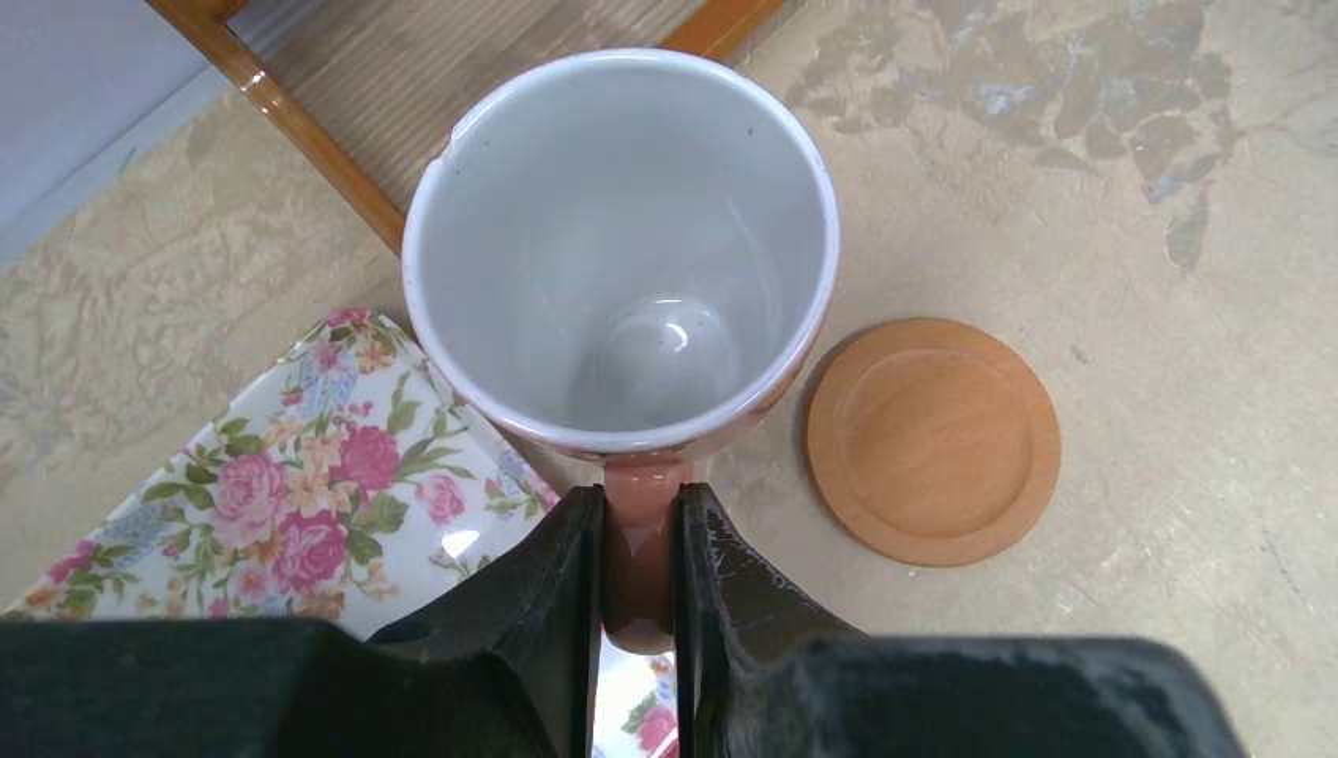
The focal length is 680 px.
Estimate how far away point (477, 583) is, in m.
0.090
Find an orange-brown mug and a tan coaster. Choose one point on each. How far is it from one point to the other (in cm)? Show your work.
Orange-brown mug: pixel (625, 229), depth: about 16.9 cm
Tan coaster: pixel (931, 411), depth: about 24.6 cm
Gap across the image: about 11.6 cm
Depth gap = 24.6 - 16.9 = 7.7 cm
Total distance = sqrt(gap across the image^2 + depth gap^2) = sqrt(11.6^2 + 7.7^2) = 13.9 cm
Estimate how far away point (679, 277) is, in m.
0.177
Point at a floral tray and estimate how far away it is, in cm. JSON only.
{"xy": [346, 493], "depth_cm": 25.7}
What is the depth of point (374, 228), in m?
0.235
